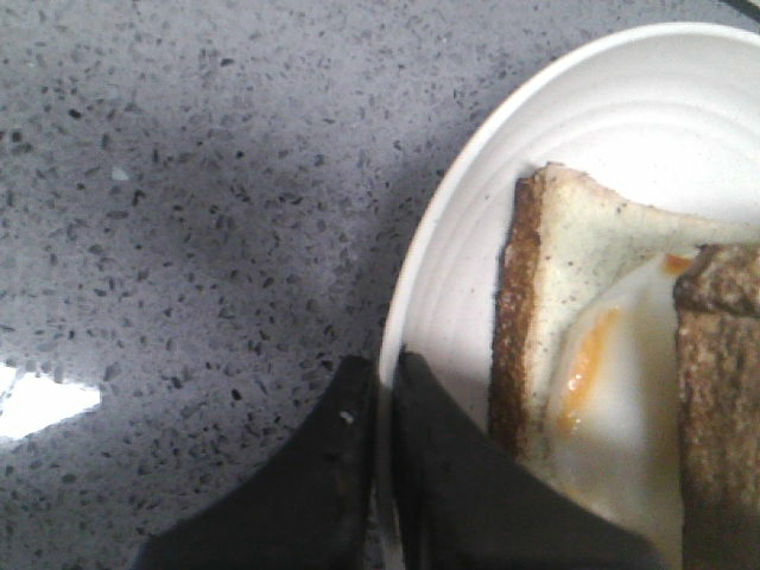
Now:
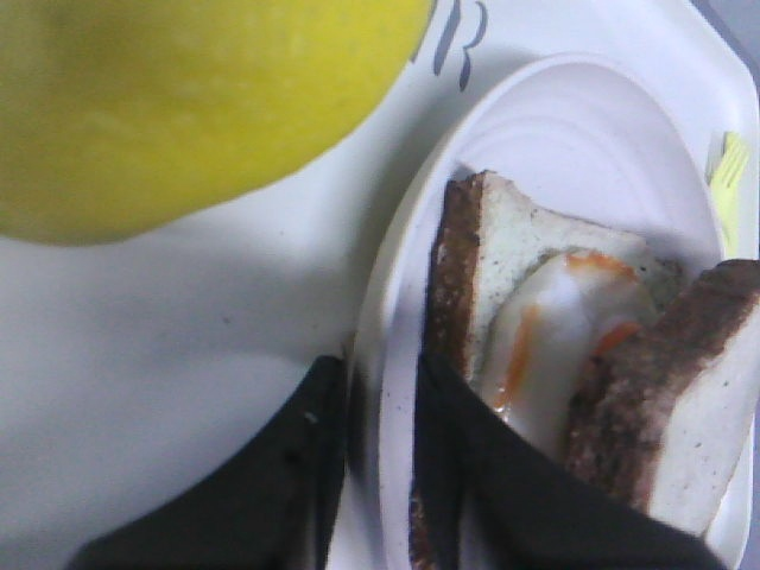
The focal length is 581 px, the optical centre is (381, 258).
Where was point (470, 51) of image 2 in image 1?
out of view
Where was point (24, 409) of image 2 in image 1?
out of view
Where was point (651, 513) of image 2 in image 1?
out of view
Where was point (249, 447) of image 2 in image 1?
on the gripper
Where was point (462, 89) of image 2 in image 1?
out of view
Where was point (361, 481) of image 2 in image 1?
out of view
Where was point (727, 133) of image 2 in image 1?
out of view
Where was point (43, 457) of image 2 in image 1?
out of view
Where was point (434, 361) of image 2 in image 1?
on the gripper
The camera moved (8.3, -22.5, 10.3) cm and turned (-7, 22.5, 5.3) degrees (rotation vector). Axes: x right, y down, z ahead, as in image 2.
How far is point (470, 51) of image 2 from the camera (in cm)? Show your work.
In image 1: out of view, so can't triangulate
Depth ≈ 18.3 cm
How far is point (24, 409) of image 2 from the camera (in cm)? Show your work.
In image 1: out of view, so can't triangulate
Depth ≈ 10.0 cm
